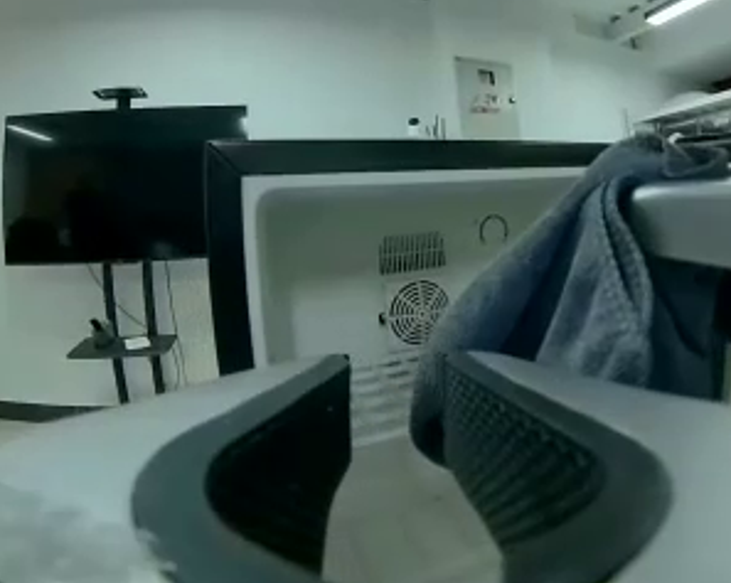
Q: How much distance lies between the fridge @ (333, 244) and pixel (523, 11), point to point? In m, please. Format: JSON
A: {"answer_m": 2.88}
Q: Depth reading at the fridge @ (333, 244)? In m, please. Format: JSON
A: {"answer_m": 0.44}
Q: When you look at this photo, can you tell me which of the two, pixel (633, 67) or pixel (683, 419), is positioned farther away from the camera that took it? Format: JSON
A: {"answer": "pixel (633, 67)"}
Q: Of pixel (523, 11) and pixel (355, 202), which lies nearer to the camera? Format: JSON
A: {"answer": "pixel (355, 202)"}
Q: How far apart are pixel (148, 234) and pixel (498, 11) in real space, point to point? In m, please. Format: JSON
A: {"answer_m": 2.68}
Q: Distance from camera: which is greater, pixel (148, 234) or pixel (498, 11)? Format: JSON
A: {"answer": "pixel (498, 11)"}
